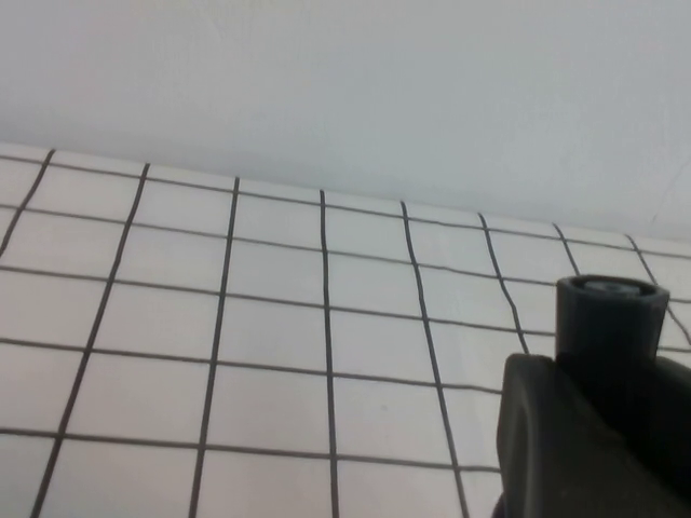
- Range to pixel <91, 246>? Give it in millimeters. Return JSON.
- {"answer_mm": 317}
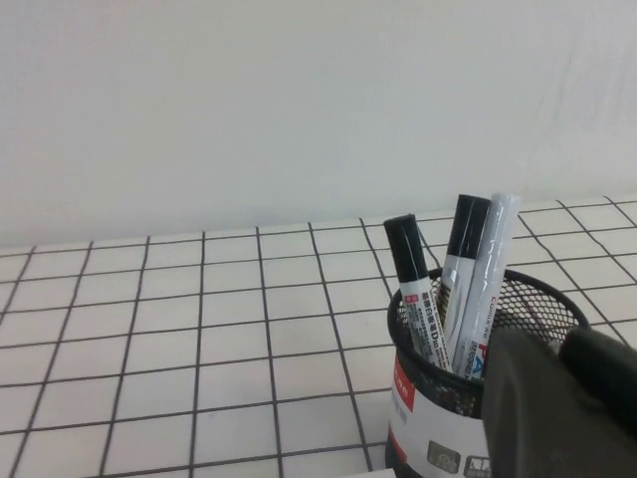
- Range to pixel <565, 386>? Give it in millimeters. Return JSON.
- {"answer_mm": 88}
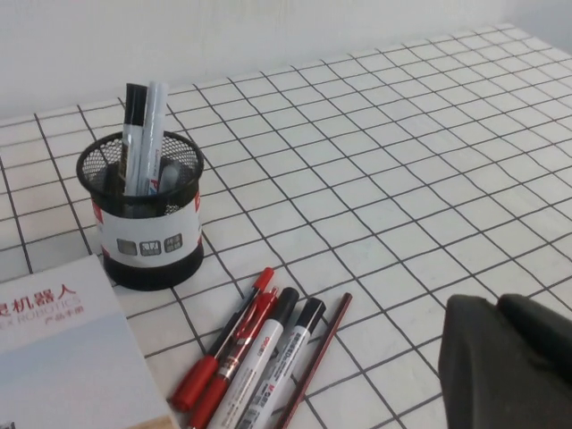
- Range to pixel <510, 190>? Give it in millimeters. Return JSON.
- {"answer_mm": 565}
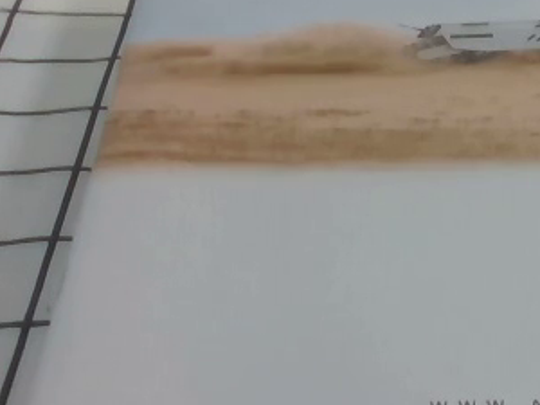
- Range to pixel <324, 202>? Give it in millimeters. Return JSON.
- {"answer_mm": 263}
